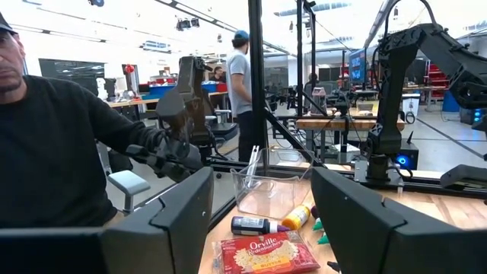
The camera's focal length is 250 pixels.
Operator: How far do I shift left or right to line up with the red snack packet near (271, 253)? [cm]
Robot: right by 4.0 cm
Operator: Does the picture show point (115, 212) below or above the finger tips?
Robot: below
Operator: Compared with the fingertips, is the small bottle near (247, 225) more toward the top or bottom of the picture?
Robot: bottom
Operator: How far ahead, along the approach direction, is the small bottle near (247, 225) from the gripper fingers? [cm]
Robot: 31.6 cm
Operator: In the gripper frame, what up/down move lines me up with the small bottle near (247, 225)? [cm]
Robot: down by 29.8 cm
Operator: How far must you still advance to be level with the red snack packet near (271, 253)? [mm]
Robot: 242 mm
